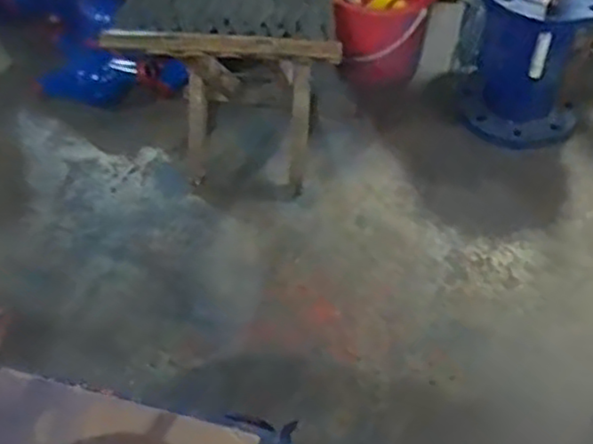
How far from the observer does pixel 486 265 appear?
0.984 metres

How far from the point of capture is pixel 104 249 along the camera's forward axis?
1044 millimetres

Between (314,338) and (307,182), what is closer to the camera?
(314,338)

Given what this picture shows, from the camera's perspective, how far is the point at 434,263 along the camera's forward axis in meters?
0.989

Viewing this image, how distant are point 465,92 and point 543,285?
370 millimetres

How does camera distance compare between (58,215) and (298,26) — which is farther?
(58,215)

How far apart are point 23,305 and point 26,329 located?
6.1 cm

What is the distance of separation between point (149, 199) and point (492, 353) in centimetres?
57.8

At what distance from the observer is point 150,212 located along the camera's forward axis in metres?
1.085

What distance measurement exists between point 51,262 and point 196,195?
235mm

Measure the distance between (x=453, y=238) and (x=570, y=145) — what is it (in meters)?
0.276

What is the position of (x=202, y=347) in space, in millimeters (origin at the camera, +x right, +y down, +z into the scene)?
(-123, 168, 903)

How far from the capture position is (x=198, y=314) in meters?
0.929

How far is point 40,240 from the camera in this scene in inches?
42.00

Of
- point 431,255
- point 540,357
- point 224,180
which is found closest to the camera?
point 540,357

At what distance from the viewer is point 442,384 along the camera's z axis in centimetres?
85.2

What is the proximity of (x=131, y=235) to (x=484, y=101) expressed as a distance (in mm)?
607

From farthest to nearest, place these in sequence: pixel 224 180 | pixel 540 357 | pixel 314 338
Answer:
pixel 224 180 → pixel 314 338 → pixel 540 357

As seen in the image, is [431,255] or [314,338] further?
[431,255]

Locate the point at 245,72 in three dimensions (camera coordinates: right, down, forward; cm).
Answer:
(-7.9, -24.1, 116.2)

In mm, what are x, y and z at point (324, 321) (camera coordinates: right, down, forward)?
(39, 137, 923)

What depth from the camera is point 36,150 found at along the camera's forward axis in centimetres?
120.7

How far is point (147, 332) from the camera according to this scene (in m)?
0.912
